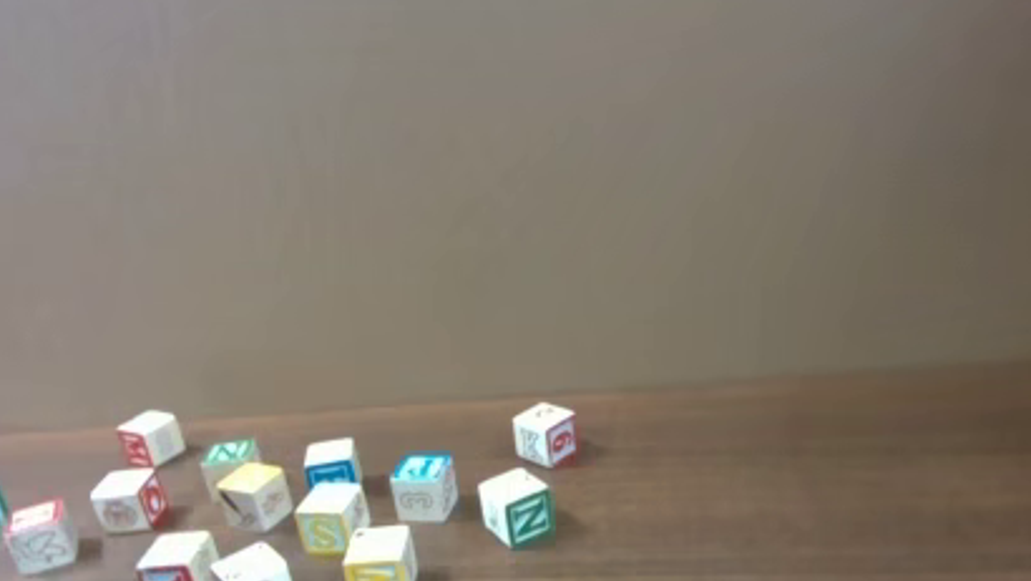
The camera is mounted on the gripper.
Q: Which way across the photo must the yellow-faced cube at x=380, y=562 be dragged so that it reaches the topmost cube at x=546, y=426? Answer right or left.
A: right
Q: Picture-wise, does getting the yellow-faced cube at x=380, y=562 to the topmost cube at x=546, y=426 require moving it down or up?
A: up
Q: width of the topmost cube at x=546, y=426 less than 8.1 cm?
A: yes
